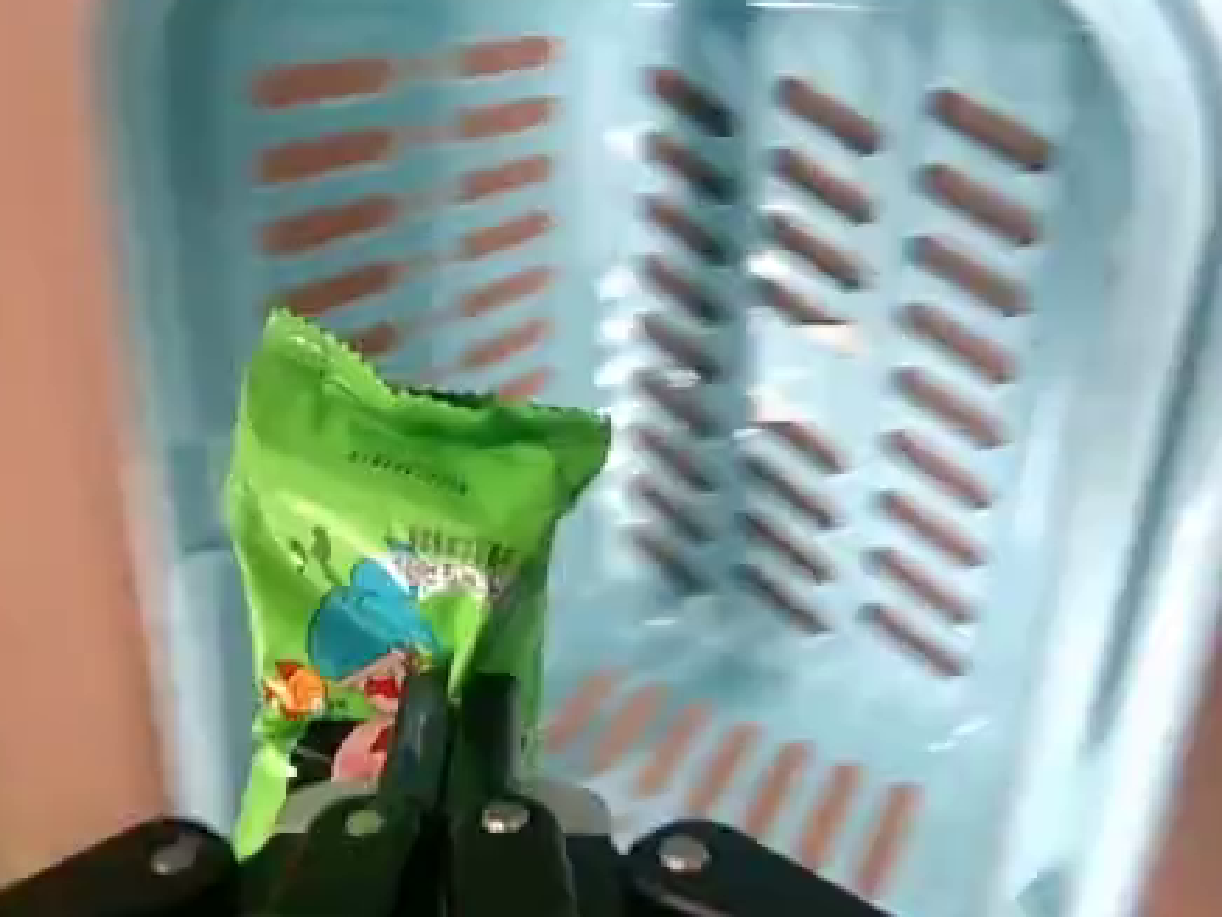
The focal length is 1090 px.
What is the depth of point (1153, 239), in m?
0.14
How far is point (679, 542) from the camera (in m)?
0.41
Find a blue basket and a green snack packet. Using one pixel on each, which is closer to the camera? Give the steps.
Blue basket: pixel (853, 130), depth ≈ 33.0 cm
Green snack packet: pixel (393, 508), depth ≈ 15.0 cm
Depths: 15.0 < 33.0
Closer to the camera: green snack packet
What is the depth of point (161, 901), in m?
0.10
